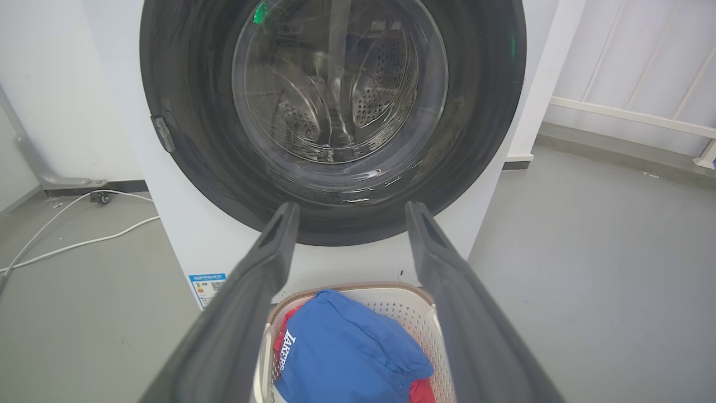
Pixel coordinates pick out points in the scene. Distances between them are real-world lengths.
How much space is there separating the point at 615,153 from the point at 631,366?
1.274m

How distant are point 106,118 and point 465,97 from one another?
111.0 cm

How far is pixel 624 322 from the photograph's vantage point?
63.6cm

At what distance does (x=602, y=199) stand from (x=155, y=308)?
5.129ft

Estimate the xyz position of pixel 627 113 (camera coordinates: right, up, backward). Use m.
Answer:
(1.406, 0.410, -1.347)

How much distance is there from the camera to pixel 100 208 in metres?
0.953

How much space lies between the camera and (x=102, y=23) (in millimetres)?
303

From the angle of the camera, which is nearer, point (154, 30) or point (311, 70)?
point (154, 30)

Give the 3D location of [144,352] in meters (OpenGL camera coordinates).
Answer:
(-0.435, -0.329, -0.547)

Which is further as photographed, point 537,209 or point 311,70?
point 537,209

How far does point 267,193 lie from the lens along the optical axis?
43.2 cm

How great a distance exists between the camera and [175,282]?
69.9 cm

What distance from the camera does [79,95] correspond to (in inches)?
32.80

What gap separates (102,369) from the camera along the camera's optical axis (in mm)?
514

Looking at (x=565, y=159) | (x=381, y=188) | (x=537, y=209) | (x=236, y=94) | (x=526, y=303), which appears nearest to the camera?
(x=236, y=94)

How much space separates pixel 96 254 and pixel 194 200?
610 mm

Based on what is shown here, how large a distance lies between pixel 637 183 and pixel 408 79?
143.0cm

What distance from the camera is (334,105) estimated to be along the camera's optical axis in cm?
44.7

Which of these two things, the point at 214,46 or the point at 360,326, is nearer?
the point at 214,46

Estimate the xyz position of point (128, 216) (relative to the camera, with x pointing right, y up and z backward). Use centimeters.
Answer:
(-77.5, -8.1, -92.0)

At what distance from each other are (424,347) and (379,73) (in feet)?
1.627

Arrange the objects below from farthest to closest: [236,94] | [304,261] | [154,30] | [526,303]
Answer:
[526,303] → [304,261] → [236,94] → [154,30]

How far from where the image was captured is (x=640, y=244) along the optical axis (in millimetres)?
861
